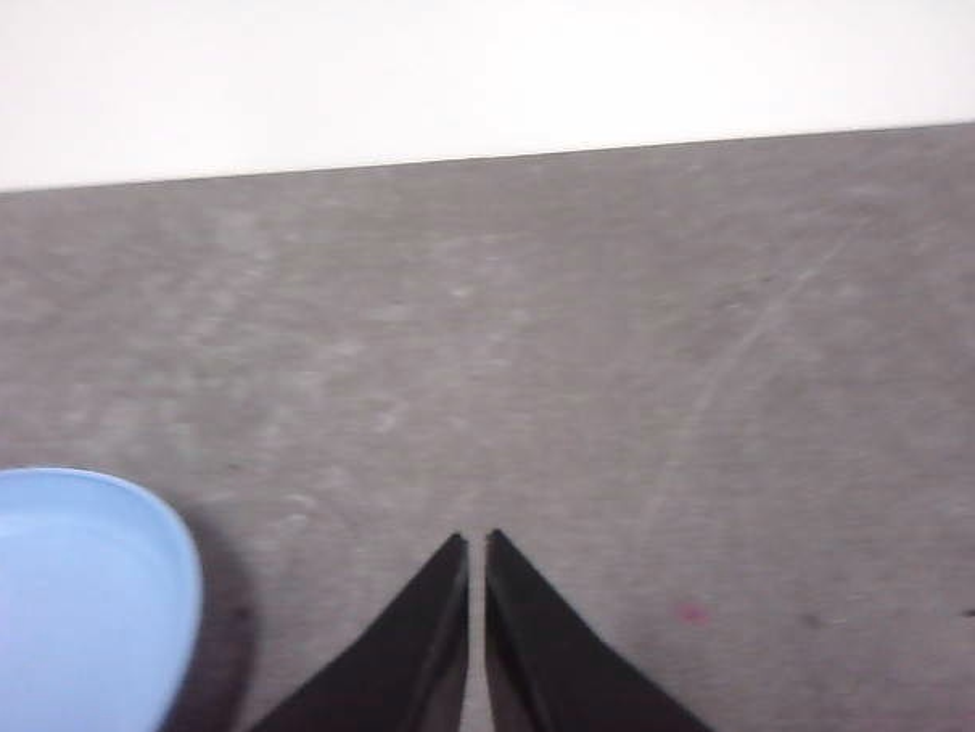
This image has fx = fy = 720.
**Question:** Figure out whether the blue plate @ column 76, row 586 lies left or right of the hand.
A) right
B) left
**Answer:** B

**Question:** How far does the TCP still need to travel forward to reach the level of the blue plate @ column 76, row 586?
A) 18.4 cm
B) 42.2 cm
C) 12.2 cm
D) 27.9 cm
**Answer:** C

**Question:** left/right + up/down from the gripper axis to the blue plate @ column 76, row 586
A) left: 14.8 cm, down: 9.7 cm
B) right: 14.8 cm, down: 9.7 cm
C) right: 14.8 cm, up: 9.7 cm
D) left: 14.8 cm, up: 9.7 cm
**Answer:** A

